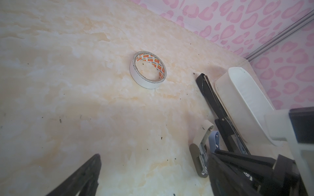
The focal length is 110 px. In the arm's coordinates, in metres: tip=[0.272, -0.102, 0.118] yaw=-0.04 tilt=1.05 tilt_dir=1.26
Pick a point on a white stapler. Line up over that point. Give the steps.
White stapler: at (202, 135)
Spot straight below the gripper: (122, 163)
Offset right in the picture ≈ 0.141 m
Offset up in the picture ≈ 0.044 m
Picture right, in the arm's axes = (cos(yaw), sin(yaw)) = (cos(-0.04), sin(-0.04)) = (0.999, -0.040)
Picture up, in the arm's axes = (-sin(yaw), cos(yaw)) = (0.040, 0.999)
Move = offset right * picture right + offset up * picture up = 0.141 * (0.999, -0.040) + 0.044 * (0.040, 0.999) = (0.143, 0.038) m
Target = tip + move = (0.272, -0.102) + (0.143, 0.038) = (0.415, -0.064) m
Distance to move = sqrt(0.143^2 + 0.038^2) = 0.148 m
Lined up before the move (within 0.02 m)? 0.148 >= 0.02, so no
